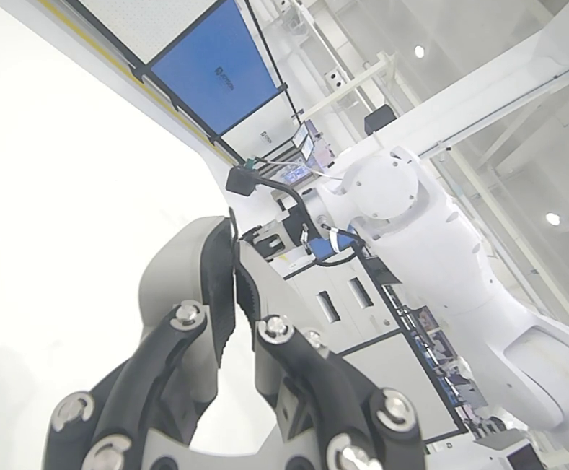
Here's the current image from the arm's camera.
depth from camera for the spot at (332, 112)
Give it in meters. Leave out the unit.
=> 5.19
Give the depth of the spot at (59, 263) relative to the camera. Give it in meters. Leave out the unit.
=> 0.24
How distant is the spot at (332, 112) from the spot at (524, 68) in meters? Leave out the unit.
=> 2.45
